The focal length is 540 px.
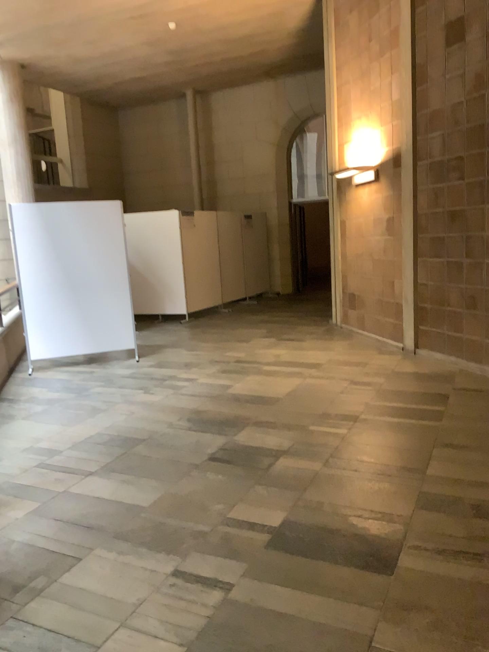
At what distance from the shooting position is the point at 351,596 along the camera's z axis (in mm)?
2180

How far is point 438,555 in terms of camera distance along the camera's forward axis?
2.41 meters

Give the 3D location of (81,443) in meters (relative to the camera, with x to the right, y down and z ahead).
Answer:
(-1.20, 0.87, 3.96)

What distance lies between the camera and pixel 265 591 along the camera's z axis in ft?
7.34

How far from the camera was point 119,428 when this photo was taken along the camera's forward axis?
4.23 meters

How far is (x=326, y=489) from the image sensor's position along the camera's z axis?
308 cm

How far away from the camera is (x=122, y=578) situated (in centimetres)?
237

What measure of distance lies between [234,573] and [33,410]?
3005 mm

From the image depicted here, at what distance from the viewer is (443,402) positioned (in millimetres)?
4363

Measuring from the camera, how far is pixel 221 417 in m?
4.37

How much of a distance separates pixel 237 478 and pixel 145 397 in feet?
6.28

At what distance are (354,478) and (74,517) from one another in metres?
1.59

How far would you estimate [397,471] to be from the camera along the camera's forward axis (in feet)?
10.6

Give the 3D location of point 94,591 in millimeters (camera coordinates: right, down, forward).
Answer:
(-641, 1130, 2293)

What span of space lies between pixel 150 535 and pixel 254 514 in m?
0.54

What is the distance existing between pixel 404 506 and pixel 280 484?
72 cm

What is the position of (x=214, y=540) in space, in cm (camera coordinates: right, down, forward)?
(-15, 105, 263)
